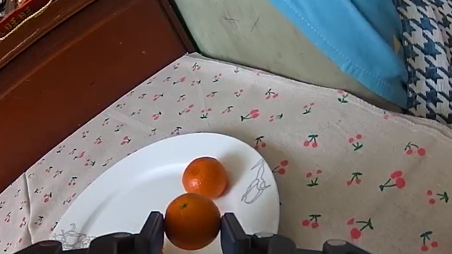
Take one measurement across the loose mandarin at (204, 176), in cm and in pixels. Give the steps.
True span ~ 3.3 cm
Edges: (184, 170), (229, 184)
Span in pixels = sqrt((229 - 184)**2 + (184 - 170)**2) = 47 px
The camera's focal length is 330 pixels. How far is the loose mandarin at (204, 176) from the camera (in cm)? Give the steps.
Distance = focal length * true span / span in pixels = 330 * 3.3 / 47 = 23.2 cm
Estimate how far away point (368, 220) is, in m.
0.167
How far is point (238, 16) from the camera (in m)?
0.317
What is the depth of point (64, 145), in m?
0.440
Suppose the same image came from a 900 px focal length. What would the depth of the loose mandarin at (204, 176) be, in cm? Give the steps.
Distance = focal length * true span / span in pixels = 900 * 3.3 / 47 = 63.2 cm
